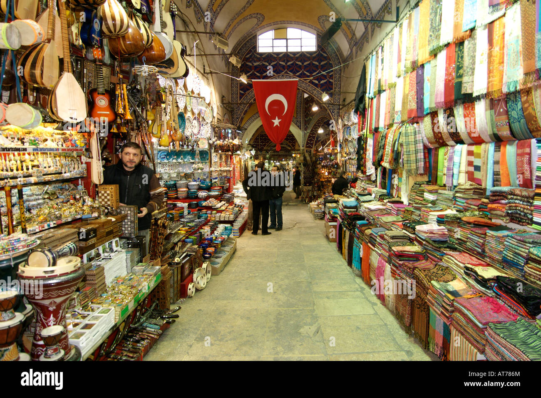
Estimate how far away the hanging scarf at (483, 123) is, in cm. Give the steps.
Edge pixels: (479, 100), (485, 142)
True span ≈ 35.9 cm
Span in the image = √((485 - 479)² + (142 - 100)²) = 42 px
Focal length ≈ 310 px
Depth = focal length · true span / span in the image = 310 · 35.9 / 42 = 265.0 cm
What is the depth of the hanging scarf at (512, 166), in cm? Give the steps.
Edge pixels: (511, 140), (512, 186)
True span ≈ 34.9 cm
Span in the image = √((512 - 511)² + (186 - 140)²) = 46 px
Depth = focal length · true span / span in the image = 310 · 34.9 / 46 = 235.2 cm
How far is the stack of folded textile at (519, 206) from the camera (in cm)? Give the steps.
Edge pixels: (521, 187), (521, 225)
True span ≈ 26.2 cm
Span in the image = 225 - 187 = 38 px
Depth = focal length · true span / span in the image = 310 · 26.2 / 38 = 213.7 cm
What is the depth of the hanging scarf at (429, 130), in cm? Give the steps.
Edge pixels: (425, 115), (433, 147)
True span ≈ 37.6 cm
Span in the image = √((433 - 425)² + (147 - 115)²) = 33 px
Depth = focal length · true span / span in the image = 310 · 37.6 / 33 = 353.2 cm
